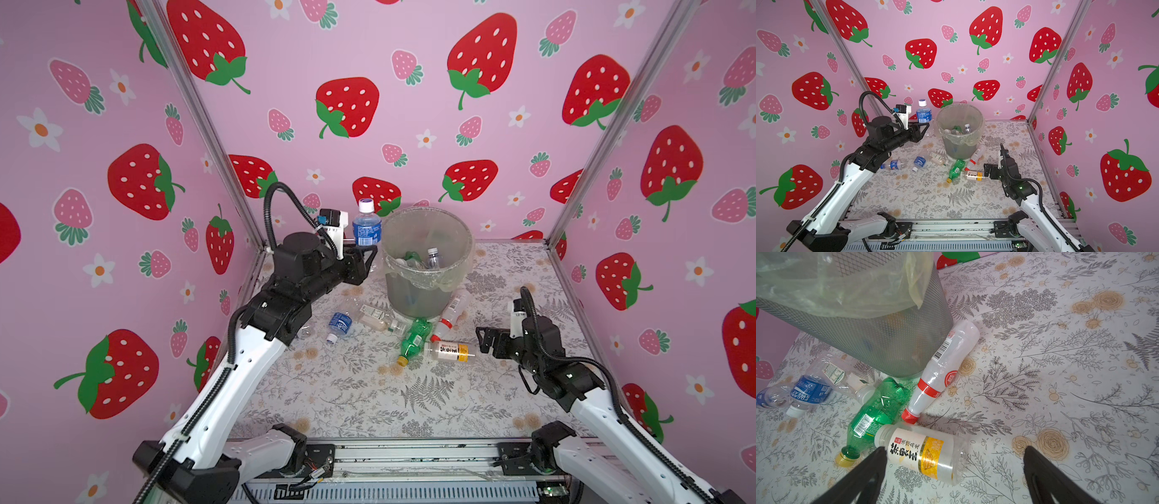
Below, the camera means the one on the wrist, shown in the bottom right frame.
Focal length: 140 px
Which way must you shift to be aligned with the green bottle at x=873, y=413: left or right? Answer: Left
Along the approach axis only, how far from the fingertips to the red-capped white bottle at x=941, y=369 (metres)? Round it. Answer: 0.17 m
Fingertips to the yellow label at x=926, y=454, what's the distance (metres)? Round it. Answer: 0.12 m
How far sideways must you move the gripper to be aligned with the red-capped white bottle at x=941, y=369 (metres)? Round it. Answer: Left 0.02 m
Give me the range from the camera to the green bottle at x=873, y=413. Answer in metres. Round it. Answer: 0.25 m
